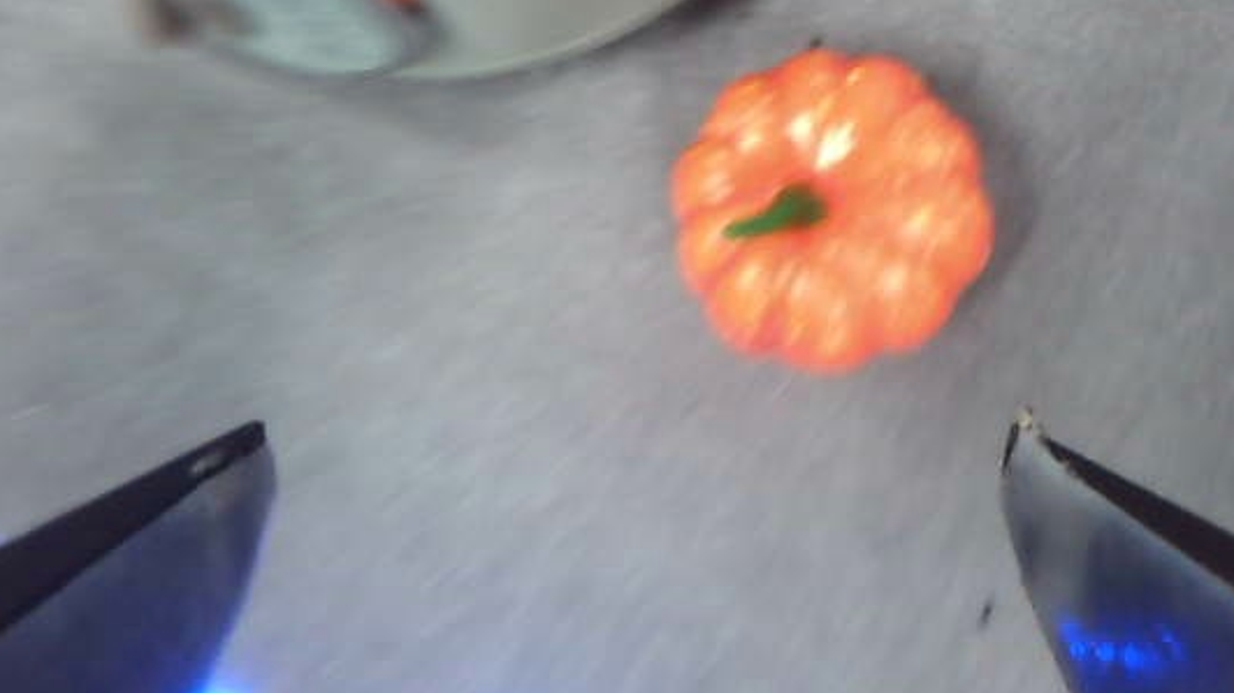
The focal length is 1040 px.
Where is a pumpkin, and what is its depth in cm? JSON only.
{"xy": [833, 207], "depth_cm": 25.6}
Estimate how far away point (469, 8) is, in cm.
26.3
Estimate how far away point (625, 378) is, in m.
0.31
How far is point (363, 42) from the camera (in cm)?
26.5
